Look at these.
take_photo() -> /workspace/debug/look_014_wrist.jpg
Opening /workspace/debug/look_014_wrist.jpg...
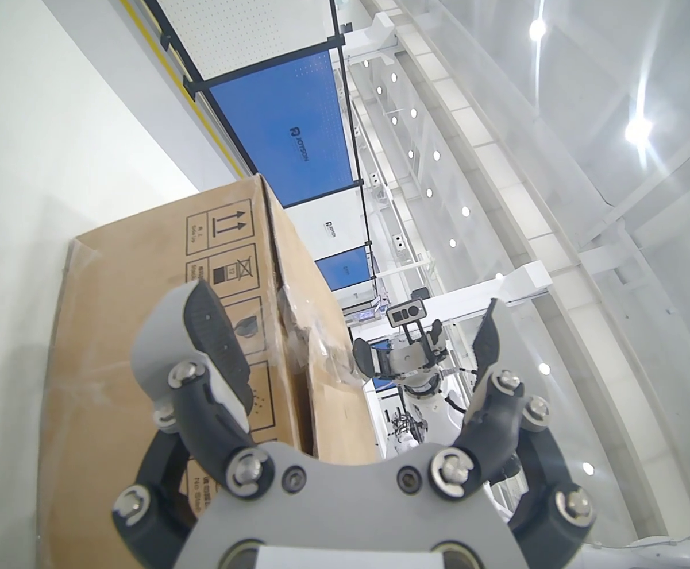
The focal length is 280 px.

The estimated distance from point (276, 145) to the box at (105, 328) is 2.741 m.
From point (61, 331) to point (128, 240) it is 0.073 m.
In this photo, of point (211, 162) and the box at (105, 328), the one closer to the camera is the box at (105, 328).
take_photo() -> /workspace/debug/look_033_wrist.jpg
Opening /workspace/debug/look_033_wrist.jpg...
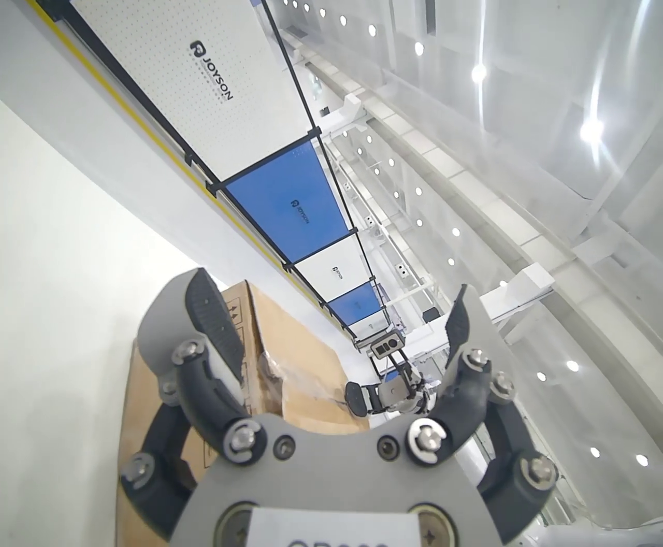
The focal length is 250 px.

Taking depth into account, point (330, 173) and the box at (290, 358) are 2.610 m apart.
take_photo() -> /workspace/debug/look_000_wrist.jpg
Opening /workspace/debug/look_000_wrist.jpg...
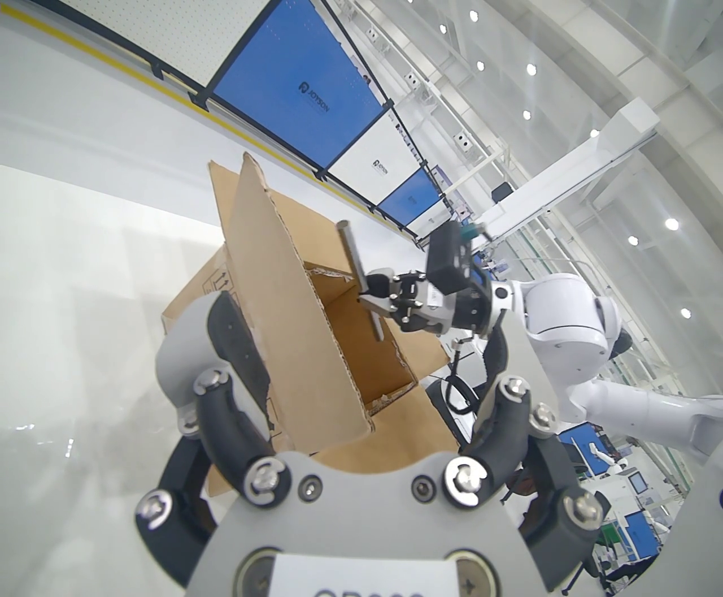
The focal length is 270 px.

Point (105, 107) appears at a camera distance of 1.230 m.
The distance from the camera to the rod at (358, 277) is 0.342 m.
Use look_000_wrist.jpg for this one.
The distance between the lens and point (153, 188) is 1.245 m.
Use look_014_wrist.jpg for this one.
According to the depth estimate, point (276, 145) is 2.525 m from the camera.
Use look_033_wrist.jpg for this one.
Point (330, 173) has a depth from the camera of 2.619 m.
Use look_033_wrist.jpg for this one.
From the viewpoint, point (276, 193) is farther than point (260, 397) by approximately 2.381 m.
